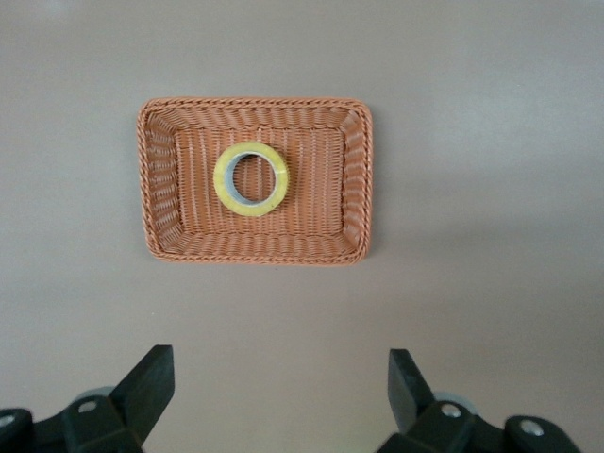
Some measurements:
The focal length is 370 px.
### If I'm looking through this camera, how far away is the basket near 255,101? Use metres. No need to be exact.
That's 0.53 metres.

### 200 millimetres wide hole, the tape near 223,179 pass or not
yes

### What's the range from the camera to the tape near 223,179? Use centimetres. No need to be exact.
Estimated at 56 centimetres.

